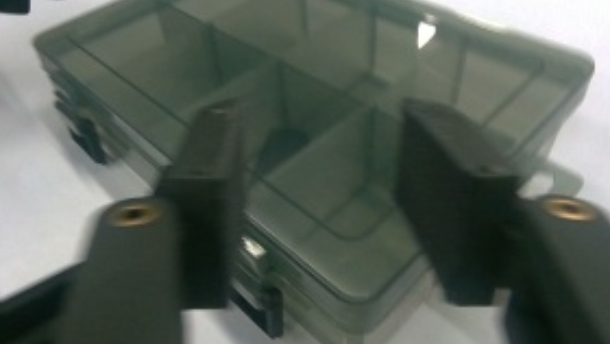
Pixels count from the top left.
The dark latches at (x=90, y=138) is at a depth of 20 centimetres.
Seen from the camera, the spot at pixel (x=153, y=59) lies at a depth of 21 centimetres.
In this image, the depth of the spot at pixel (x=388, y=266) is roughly 12 centimetres.
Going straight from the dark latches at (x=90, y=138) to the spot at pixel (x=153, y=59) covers 4 centimetres.
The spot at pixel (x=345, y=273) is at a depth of 12 centimetres.
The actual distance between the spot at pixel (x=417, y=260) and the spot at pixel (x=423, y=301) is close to 5 centimetres.
